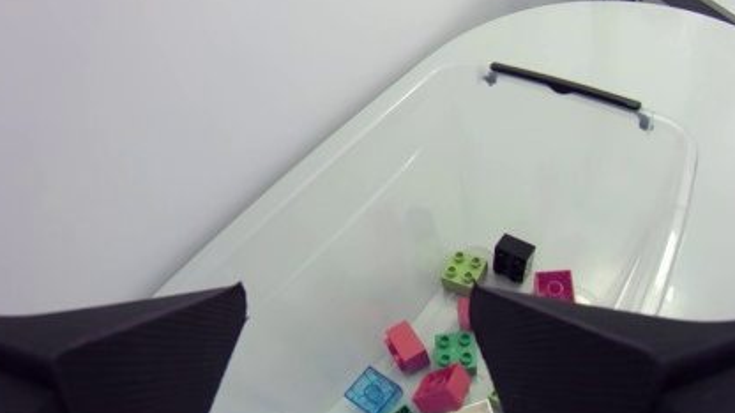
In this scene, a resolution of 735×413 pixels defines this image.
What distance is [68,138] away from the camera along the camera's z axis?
31.8 centimetres

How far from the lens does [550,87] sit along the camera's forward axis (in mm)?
224

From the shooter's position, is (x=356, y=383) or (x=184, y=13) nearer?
(x=356, y=383)

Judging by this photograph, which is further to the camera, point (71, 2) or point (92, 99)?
point (92, 99)

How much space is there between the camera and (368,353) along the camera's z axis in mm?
307

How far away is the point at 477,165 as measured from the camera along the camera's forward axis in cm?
30.9

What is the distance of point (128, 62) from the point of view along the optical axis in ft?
1.115

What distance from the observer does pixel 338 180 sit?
23.4cm

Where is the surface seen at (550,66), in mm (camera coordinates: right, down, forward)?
(287, -216, 553)

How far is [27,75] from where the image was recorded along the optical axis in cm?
26.3

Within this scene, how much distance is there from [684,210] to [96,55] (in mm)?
474

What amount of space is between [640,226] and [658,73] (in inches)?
16.93

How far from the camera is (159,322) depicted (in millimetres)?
61

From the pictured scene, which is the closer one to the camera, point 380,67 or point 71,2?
point 71,2

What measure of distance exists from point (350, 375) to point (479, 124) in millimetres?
217

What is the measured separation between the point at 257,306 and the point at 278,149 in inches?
13.42

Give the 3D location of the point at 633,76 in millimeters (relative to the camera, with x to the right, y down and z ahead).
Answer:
(408, -193, 491)

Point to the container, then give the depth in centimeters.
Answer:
[320, 256], 23.9 centimeters
